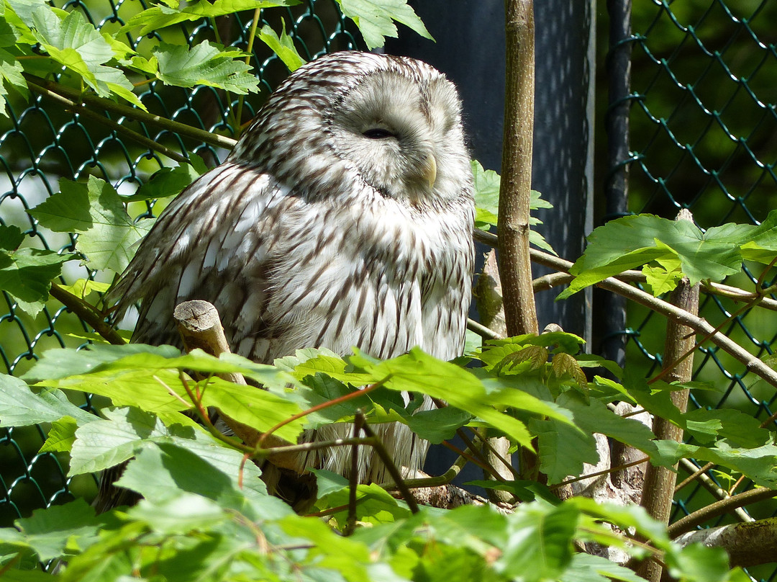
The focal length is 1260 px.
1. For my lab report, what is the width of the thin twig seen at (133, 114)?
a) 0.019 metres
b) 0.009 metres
b
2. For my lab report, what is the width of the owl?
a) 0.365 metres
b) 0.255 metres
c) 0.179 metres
b
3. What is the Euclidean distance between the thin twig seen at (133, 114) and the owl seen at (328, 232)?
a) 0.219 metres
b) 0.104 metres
a
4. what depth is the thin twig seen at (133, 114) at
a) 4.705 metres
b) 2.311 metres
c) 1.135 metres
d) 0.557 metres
c
